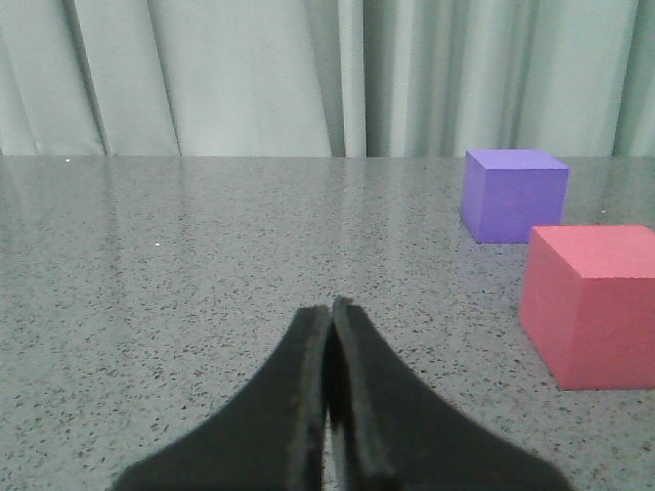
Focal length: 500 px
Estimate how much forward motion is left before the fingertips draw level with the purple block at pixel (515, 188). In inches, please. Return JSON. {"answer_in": 10.3}
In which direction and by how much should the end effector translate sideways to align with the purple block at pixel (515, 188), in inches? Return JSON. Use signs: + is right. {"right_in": 5.6}
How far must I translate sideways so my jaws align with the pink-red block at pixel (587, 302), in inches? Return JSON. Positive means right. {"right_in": 4.5}
